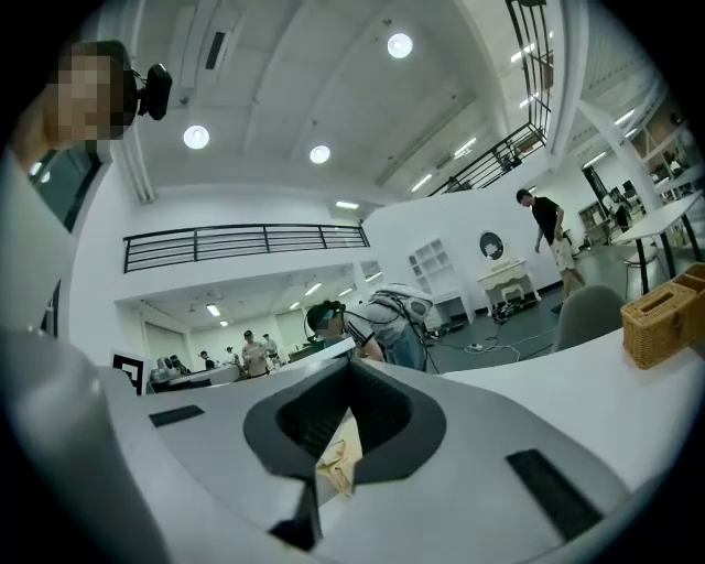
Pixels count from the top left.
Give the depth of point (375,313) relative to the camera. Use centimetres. 107.8 centimetres
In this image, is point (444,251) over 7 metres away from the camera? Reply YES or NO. NO
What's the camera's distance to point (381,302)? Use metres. 1.121 metres
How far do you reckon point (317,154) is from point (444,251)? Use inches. 154.3 inches
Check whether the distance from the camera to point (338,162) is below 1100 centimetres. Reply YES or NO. YES
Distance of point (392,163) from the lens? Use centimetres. 583.0 centimetres
